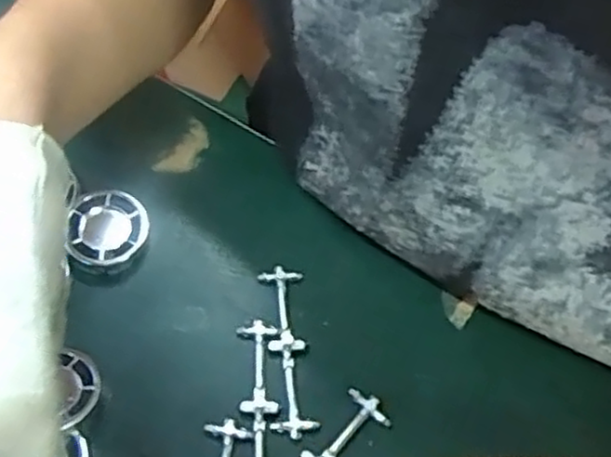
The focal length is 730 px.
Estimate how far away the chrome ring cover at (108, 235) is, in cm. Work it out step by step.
Edges: (68, 232), (149, 231)
Actual size ≈ 3.8 cm
Apparent size = √((149 - 68)² + (232 - 231)²) = 81 px
Distance = focal length · actual size / apparent size = 730 · 3.8 / 81 = 34.2 cm
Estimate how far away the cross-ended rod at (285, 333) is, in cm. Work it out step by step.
Edges: (275, 266), (289, 355)
Actual size ≈ 3.9 cm
Apparent size = √((289 - 275)² + (355 - 266)²) = 90 px
Distance = focal length · actual size / apparent size = 730 · 3.9 / 90 = 31.6 cm
